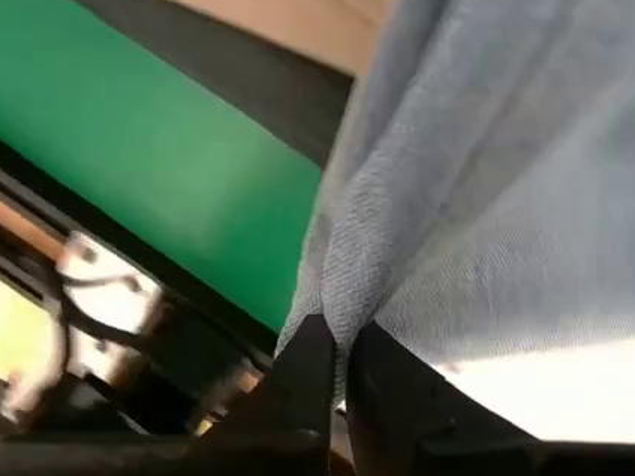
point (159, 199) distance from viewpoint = 25 centimeters
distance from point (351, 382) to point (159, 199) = 19 centimeters
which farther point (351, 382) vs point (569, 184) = point (569, 184)
